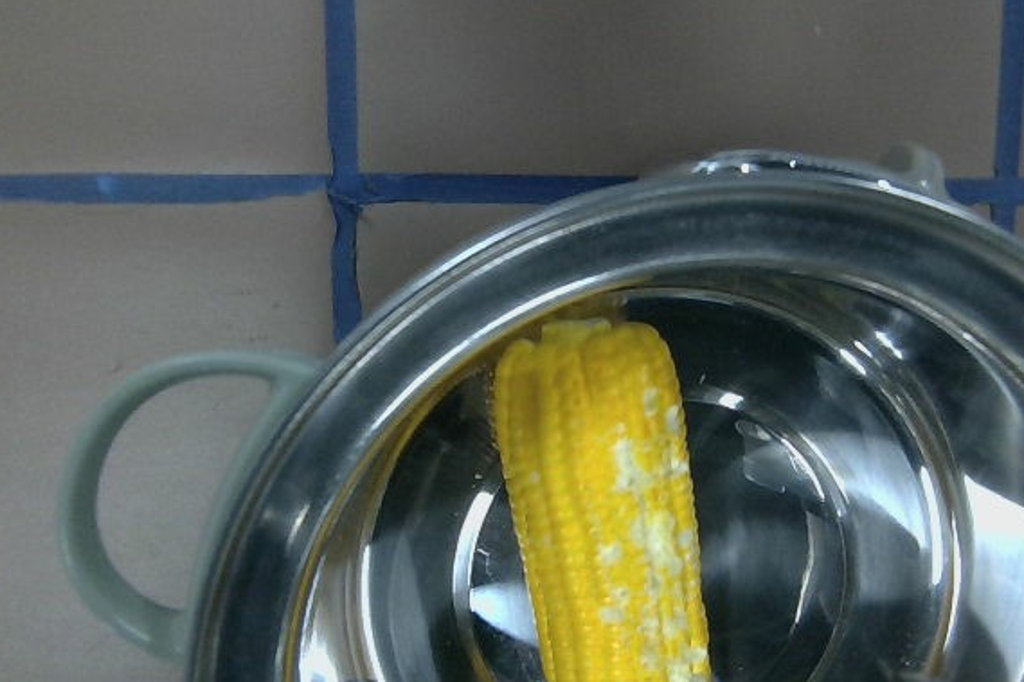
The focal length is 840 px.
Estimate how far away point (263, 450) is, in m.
0.173
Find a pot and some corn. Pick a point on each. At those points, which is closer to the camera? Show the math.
Pot: at (907, 391), depth: about 25.2 cm
Corn: at (587, 400), depth: about 21.2 cm
Depths: 21.2 < 25.2
Answer: corn
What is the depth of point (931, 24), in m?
0.294
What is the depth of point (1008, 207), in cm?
30.8
